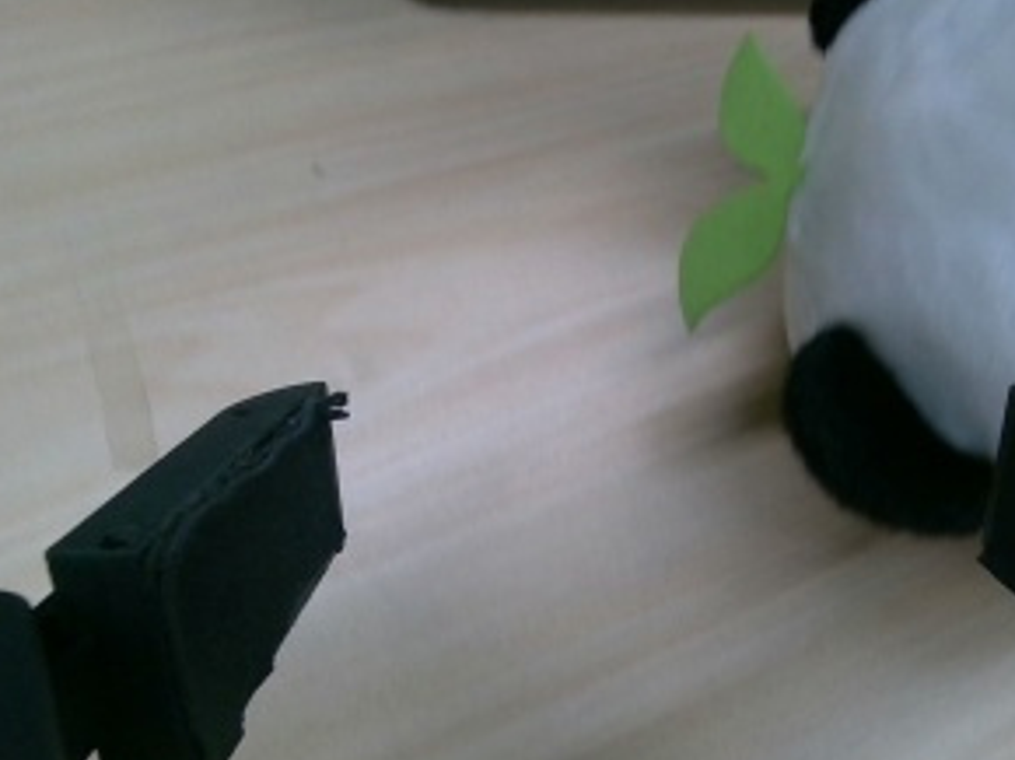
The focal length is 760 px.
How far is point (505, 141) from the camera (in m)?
0.226
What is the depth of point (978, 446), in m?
0.121
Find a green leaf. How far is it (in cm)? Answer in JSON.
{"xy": [733, 250], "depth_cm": 16.0}
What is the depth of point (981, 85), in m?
0.119
